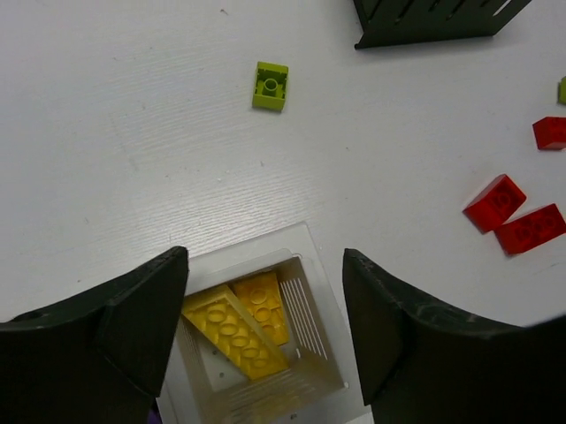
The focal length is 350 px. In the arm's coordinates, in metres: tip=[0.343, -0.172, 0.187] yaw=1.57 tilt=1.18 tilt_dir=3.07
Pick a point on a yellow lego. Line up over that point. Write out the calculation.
Yellow lego: pixel (215, 311)
Where the gripper would land: (253, 267)
Error right in the image ≈ -0.019 m
Error up in the image ≈ -0.022 m
Image right, in the arm's axes = (cos(yaw), sin(yaw)) = (cos(1.57), sin(1.57)) = (0.001, 1.000)
Image up, in the arm's axes = (-sin(yaw), cos(yaw)) = (-1.000, 0.001)
Move = error right × image right + error up × image up = -0.019 × (0.001, 1.000) + (-0.022) × (-1.000, 0.001) = (0.022, -0.019) m
Goal = tip + move = (0.343, -0.172) + (0.022, -0.019) = (0.365, -0.191) m
Distance to move = √(0.022² + (-0.019)²) = 0.029 m
Lined up already (within 0.02 m)? 0.029 ≥ 0.02, so no
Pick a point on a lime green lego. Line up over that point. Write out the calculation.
Lime green lego: pixel (270, 90)
Where the gripper would land: (253, 267)
Error right in the image ≈ 0.022 m
Error up in the image ≈ 0.185 m
Image right, in the arm's axes = (cos(yaw), sin(yaw)) = (cos(1.57), sin(1.57)) = (0.001, 1.000)
Image up, in the arm's axes = (-sin(yaw), cos(yaw)) = (-1.000, 0.001)
Move = error right × image right + error up × image up = 0.022 × (0.001, 1.000) + 0.185 × (-1.000, 0.001) = (-0.185, 0.022) m
Goal = tip + move = (0.343, -0.172) + (-0.185, 0.022) = (0.158, -0.150) m
Distance to move = √((-0.185)² + 0.022²) = 0.186 m
Lined up already (within 0.02 m)? 0.186 ≥ 0.02, so no
